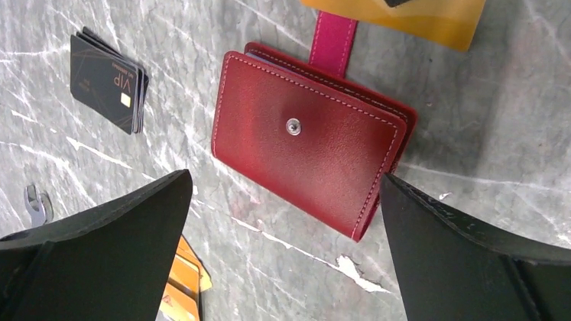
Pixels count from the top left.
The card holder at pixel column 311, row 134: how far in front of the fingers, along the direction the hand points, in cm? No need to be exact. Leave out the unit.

3

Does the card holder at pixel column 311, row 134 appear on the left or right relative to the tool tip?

right

